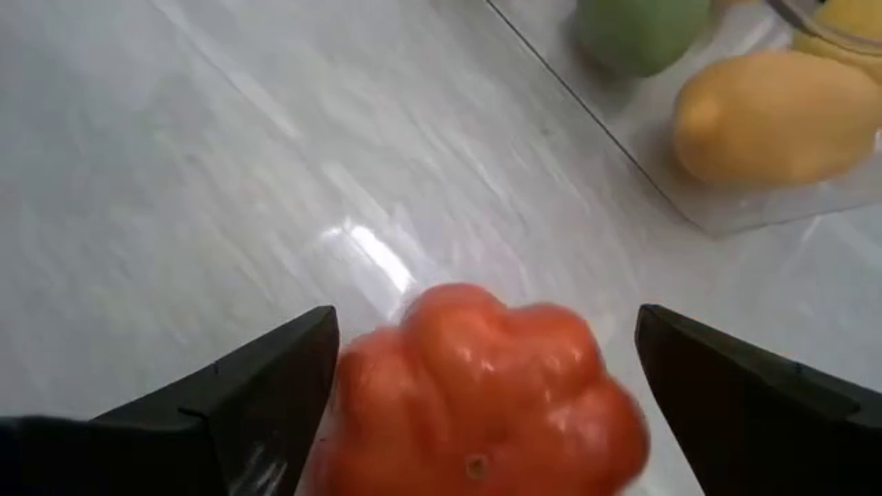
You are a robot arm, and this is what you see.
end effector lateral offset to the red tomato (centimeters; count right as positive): -0.2
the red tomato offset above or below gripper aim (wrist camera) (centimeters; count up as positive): -0.8
